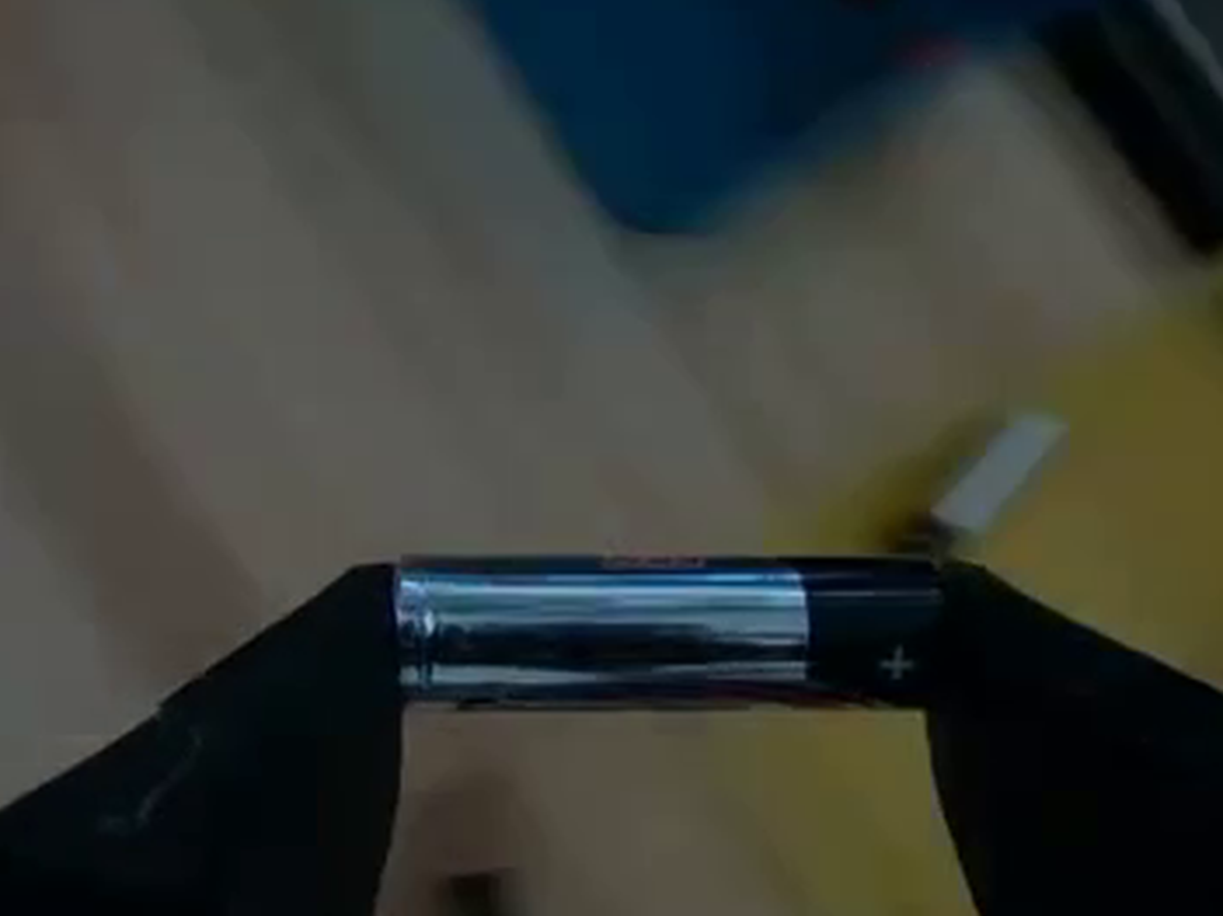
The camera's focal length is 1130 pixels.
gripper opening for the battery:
12 mm
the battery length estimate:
45 mm
